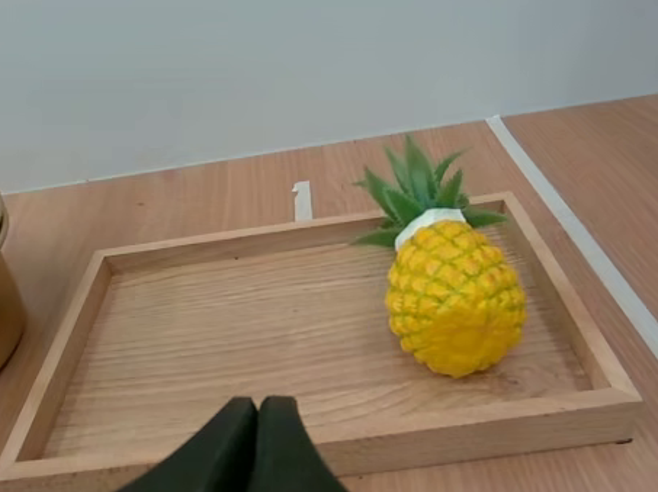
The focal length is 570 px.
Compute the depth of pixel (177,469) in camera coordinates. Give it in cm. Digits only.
7.8
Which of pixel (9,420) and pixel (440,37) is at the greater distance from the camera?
pixel (440,37)
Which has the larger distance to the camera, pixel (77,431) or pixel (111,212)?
pixel (111,212)
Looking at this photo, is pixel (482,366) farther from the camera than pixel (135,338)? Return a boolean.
False
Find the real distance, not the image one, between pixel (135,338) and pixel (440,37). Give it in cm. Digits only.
31.8
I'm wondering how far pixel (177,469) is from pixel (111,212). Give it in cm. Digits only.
39.9
